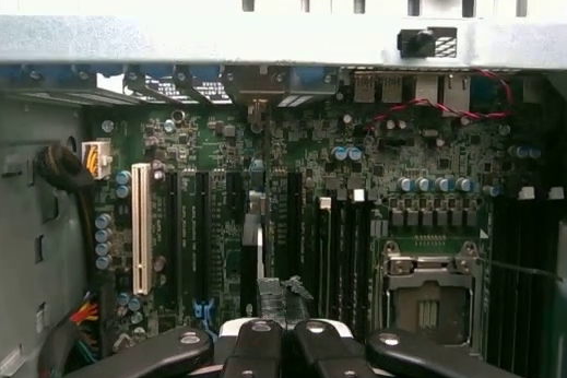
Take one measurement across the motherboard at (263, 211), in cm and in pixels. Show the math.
Physical size ≈ 27.2 cm
Edge pixels: (96, 211), (491, 213)
Apparent size = √((491 - 96)² + (213 - 211)²) = 395 px
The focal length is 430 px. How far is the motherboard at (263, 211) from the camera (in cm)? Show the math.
Distance = focal length · physical size / apparent size = 430 · 27.2 / 395 = 29.6 cm
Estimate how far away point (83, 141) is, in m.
0.285
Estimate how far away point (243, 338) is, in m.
0.104
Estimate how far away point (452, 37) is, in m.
0.141
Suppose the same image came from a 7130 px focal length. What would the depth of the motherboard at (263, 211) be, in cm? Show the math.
Distance = focal length · physical size / apparent size = 7130 · 27.2 / 395 = 491.0 cm
